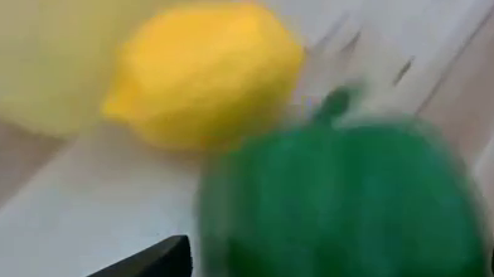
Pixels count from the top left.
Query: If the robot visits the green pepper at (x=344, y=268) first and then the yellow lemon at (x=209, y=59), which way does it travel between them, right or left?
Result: Left
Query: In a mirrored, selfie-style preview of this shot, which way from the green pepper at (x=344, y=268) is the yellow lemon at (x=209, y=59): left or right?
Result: Right
